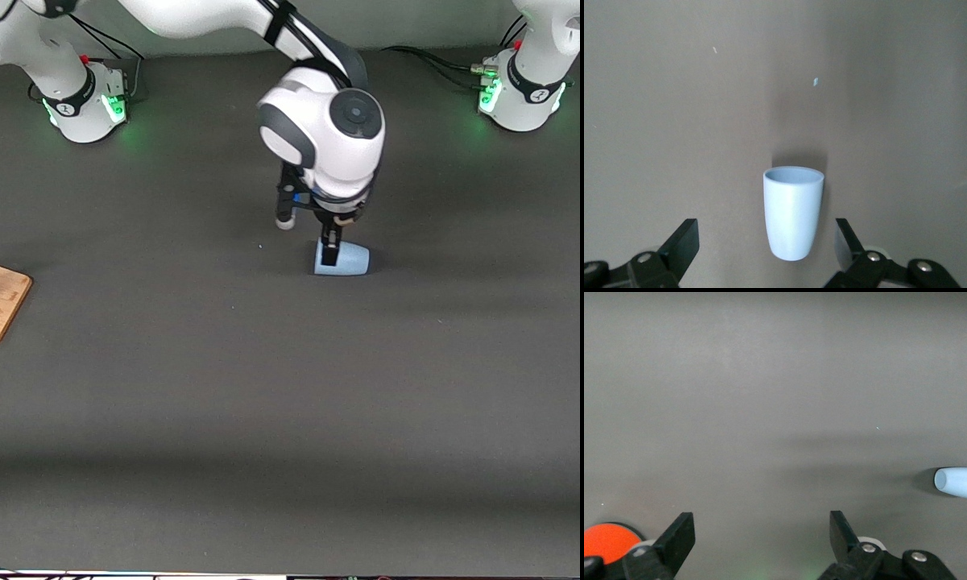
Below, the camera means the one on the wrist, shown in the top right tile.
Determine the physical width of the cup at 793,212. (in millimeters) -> Approximately 65 millimeters.
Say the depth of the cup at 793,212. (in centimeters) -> Approximately 25.8 centimeters.
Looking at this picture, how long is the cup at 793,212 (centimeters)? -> Approximately 11.5 centimeters.
